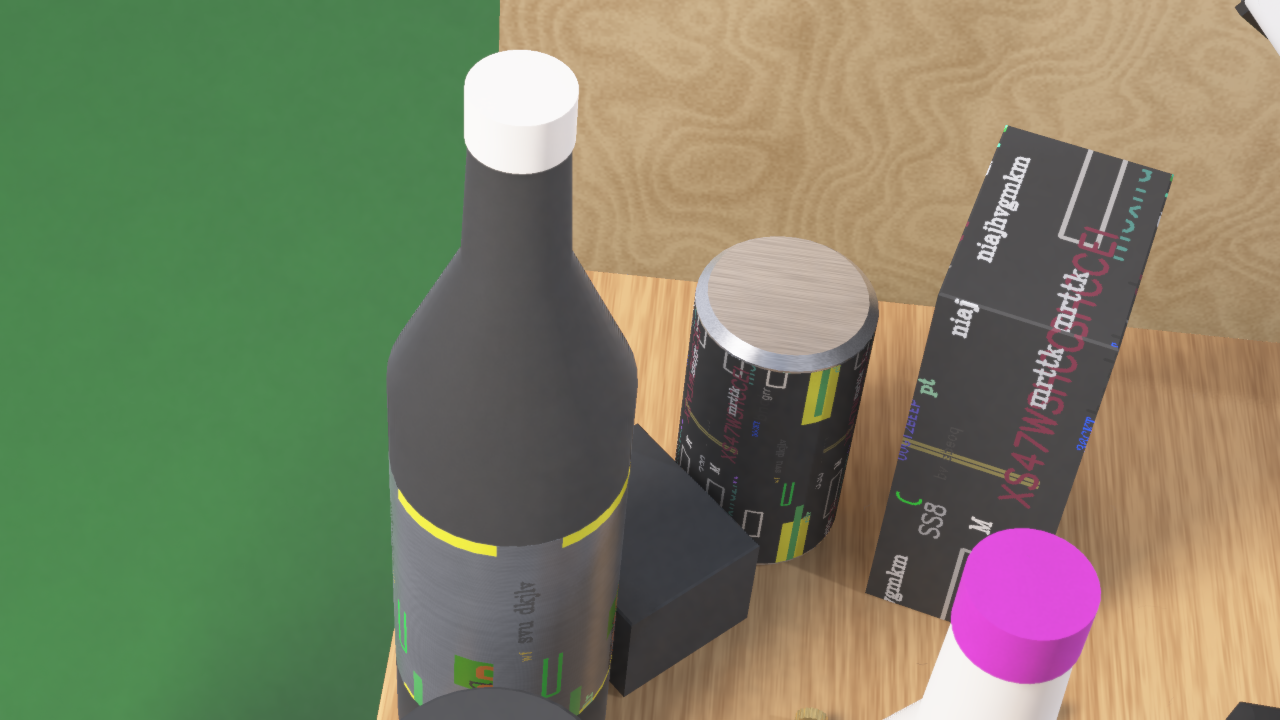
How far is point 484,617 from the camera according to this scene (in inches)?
27.10

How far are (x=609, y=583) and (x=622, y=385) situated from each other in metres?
0.091

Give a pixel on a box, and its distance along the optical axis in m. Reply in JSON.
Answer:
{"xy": [1015, 359], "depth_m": 0.722}

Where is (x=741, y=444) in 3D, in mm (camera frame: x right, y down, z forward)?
(37, 31, 791)

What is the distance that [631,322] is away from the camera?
0.927m

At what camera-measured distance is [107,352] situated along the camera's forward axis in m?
1.808

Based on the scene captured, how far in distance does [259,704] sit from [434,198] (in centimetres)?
54.4

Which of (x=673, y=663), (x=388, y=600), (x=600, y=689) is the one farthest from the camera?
(x=388, y=600)

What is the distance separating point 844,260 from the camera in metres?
0.788

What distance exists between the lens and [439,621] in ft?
2.295

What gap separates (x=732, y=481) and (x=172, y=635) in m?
0.920

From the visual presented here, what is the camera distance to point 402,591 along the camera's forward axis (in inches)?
28.00

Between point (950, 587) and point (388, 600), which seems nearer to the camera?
point (950, 587)

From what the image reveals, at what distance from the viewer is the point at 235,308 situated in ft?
6.068

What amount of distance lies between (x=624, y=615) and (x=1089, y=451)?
0.770 feet

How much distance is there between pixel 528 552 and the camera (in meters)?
0.663

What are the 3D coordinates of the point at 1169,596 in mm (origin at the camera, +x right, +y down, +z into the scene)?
(207, 92, 850)

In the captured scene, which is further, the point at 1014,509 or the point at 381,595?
the point at 381,595

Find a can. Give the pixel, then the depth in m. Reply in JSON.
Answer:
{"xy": [776, 387], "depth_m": 0.763}
